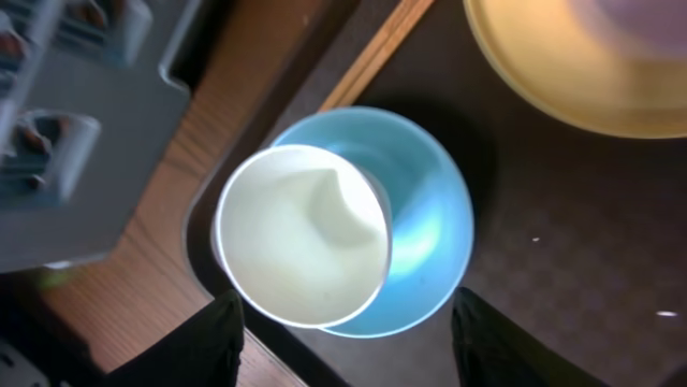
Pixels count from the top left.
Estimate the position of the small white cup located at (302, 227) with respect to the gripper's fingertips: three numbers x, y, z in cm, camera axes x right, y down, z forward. -2.3, -1.3, 11.9
